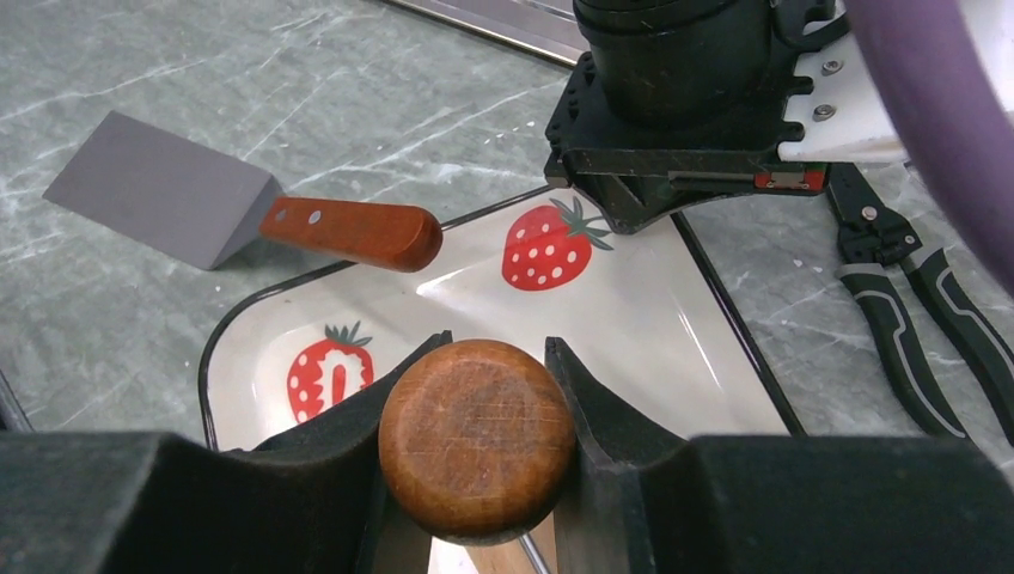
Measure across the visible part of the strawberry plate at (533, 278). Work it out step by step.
Actual span: about 28.0 cm
Opposite edges: (220, 323), (734, 309)
Span in the image = sqrt((734 - 220)^2 + (323 - 309)^2) = 514 px
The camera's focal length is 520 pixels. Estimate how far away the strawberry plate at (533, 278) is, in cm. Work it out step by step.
Distance = focal length * actual span / span in the image = 520 * 28.0 / 514 = 28.3 cm
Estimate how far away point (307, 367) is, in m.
0.275
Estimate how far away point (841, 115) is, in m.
0.151
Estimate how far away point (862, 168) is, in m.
0.298
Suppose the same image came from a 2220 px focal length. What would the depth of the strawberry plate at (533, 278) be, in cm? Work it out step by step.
Distance = focal length * actual span / span in the image = 2220 * 28.0 / 514 = 120.9 cm
